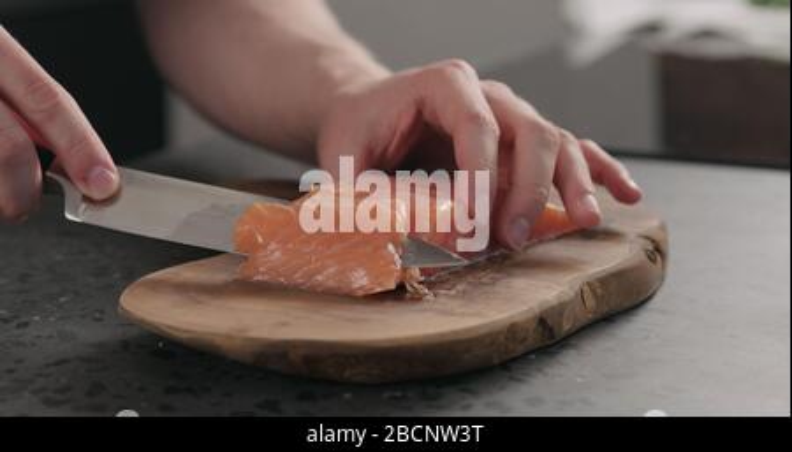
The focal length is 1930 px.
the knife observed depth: 878mm
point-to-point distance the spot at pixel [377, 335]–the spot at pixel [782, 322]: 199mm
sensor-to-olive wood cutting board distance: 781mm
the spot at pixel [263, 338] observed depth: 762mm
